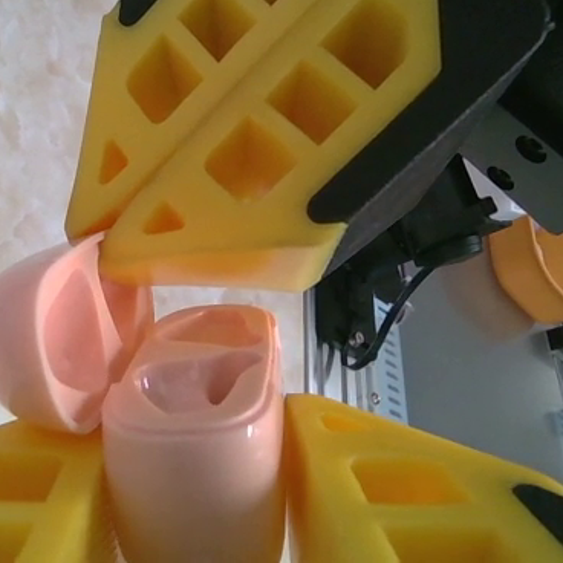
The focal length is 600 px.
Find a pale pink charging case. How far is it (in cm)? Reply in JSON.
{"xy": [58, 329], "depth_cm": 7.3}
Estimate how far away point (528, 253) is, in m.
0.752
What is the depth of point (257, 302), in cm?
45.0
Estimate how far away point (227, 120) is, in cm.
8.7
